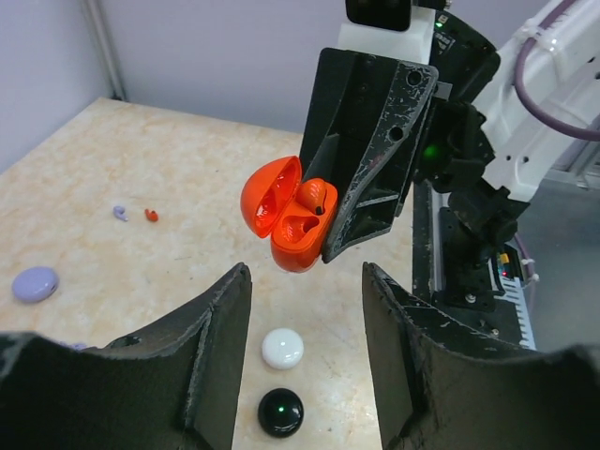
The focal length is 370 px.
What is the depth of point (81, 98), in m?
0.77
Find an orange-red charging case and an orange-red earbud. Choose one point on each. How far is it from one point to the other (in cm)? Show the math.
Orange-red charging case: pixel (272, 210), depth ≈ 16.5 cm
Orange-red earbud: pixel (311, 194), depth ≈ 17.2 cm
Difference across the image ≈ 1.9 cm
Depth difference = 17.2 − 16.5 = 0.7 cm
Total distance = √(difference across the image² + depth difference²) = √(1.9² + 0.7²) = 2.0 cm
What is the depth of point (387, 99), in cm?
20.4
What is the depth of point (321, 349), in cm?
45.1
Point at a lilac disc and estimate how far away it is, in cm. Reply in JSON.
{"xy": [36, 283], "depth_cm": 45.9}
